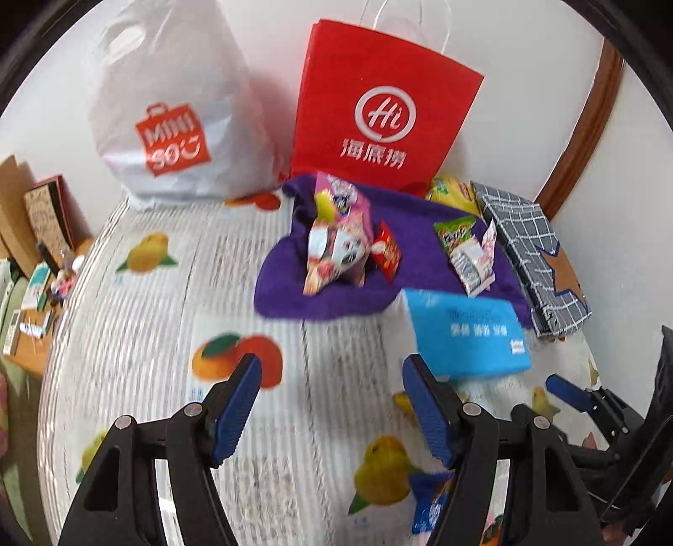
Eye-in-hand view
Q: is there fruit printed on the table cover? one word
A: Yes
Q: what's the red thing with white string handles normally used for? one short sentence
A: It's used for carrying shopping or takeaway items.
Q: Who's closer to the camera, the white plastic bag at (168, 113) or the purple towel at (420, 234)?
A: The white plastic bag.
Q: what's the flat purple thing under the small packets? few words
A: a purple cloth
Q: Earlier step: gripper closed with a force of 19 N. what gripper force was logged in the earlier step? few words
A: 19 N
